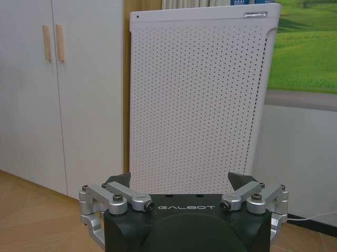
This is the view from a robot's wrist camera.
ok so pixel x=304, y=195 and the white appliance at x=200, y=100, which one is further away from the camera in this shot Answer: Pixel x=304, y=195
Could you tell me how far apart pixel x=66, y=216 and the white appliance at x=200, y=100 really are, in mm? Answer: 1009 millimetres
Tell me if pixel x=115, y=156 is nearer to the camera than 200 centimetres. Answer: Yes
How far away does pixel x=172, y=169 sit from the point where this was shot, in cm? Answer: 92.2 centimetres
